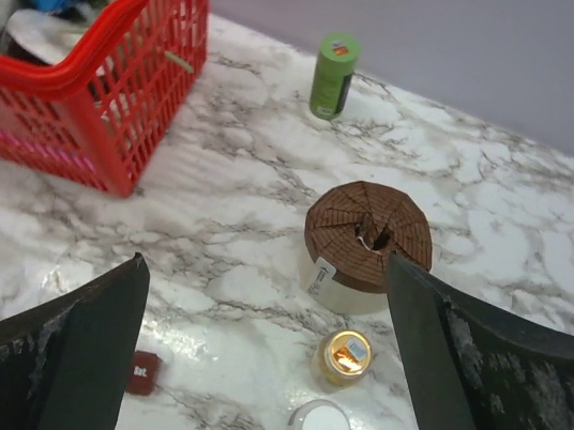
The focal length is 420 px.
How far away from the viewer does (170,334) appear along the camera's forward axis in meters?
0.444

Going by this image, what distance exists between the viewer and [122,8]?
32.1 cm

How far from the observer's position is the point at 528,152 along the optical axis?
589 millimetres

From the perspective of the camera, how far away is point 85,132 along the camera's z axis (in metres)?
0.363

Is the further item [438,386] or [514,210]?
[514,210]

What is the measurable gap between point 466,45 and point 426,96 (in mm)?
104

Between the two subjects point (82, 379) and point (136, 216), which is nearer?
point (82, 379)

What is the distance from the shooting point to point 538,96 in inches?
21.43

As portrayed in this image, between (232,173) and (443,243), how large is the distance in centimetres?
27.7

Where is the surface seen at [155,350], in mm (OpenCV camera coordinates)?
(-137, 141, 436)

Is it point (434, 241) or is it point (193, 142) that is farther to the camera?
point (193, 142)

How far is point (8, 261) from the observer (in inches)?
18.39

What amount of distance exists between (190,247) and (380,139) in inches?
11.63

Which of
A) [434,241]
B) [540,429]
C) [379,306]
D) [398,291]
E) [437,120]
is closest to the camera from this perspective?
[540,429]

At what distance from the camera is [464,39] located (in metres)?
0.523

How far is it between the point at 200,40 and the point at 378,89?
0.867 feet

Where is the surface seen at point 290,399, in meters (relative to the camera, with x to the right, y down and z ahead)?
(0.004, 0.186, 0.423)

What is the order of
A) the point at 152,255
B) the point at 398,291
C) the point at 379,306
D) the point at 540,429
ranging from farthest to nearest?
the point at 152,255
the point at 379,306
the point at 398,291
the point at 540,429

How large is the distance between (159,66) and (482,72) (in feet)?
1.342

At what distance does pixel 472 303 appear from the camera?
101 millimetres

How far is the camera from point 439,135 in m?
0.592

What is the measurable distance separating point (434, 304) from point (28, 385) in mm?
89

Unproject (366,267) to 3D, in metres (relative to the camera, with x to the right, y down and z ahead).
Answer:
(0.071, 0.047, 0.376)
